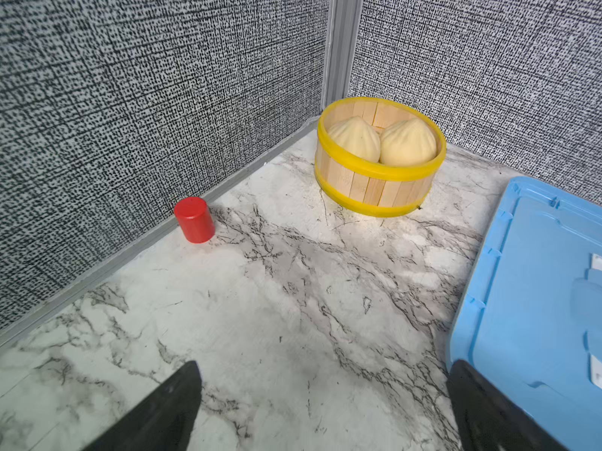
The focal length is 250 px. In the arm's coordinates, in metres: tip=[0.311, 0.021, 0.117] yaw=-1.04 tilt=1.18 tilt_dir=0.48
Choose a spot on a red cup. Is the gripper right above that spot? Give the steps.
Red cup: at (195, 219)
Going straight down, the gripper lands at: (302, 419)
Gap right in the image ≈ -0.110 m
Gap up in the image ≈ 0.143 m
Image right, in the arm's axes = (cos(yaw), sin(yaw)) = (cos(-1.04), sin(-1.04)) = (0.506, -0.862)
Image up, in the arm's axes = (-sin(yaw), cos(yaw)) = (0.862, 0.506)
Move = gap right × image right + gap up × image up = -0.110 × (0.506, -0.862) + 0.143 × (0.862, 0.506) = (0.068, 0.167) m
Target = tip + move = (0.311, 0.021) + (0.068, 0.167) = (0.379, 0.188) m
Length of the move = √(0.068² + 0.167²) = 0.180 m
Lined up (within 0.02 m)? 0.180 ≥ 0.02, so no
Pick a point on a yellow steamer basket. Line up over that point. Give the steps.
Yellow steamer basket: at (377, 182)
Going straight down, the gripper lands at: (302, 419)
Gap right in the image ≈ 0.072 m
Gap up in the image ≈ 0.196 m
Image right, in the arm's axes = (cos(yaw), sin(yaw)) = (cos(-1.04), sin(-1.04)) = (0.506, -0.862)
Image up, in the arm's axes = (-sin(yaw), cos(yaw)) = (0.862, 0.506)
Move = gap right × image right + gap up × image up = 0.072 × (0.506, -0.862) + 0.196 × (0.862, 0.506) = (0.205, 0.037) m
Target = tip + move = (0.311, 0.021) + (0.205, 0.037) = (0.516, 0.058) m
Length of the move = √(0.205² + 0.037²) = 0.208 m
Lined up already (within 0.02 m)? 0.208 ≥ 0.02, so no
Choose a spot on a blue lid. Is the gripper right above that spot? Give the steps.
Blue lid: at (577, 313)
Going straight down, the gripper lands at: (302, 419)
Gap right in the image ≈ 0.269 m
Gap up in the image ≈ 0.080 m
Image right, in the arm's axes = (cos(yaw), sin(yaw)) = (cos(-1.04), sin(-1.04)) = (0.506, -0.862)
Image up, in the arm's axes = (-sin(yaw), cos(yaw)) = (0.862, 0.506)
Move = gap right × image right + gap up × image up = 0.269 × (0.506, -0.862) + 0.080 × (0.862, 0.506) = (0.205, -0.191) m
Target = tip + move = (0.311, 0.021) + (0.205, -0.191) = (0.516, -0.170) m
Length of the move = √(0.205² + (-0.191)²) = 0.280 m
Lined up (within 0.02 m)? 0.280 ≥ 0.02, so no
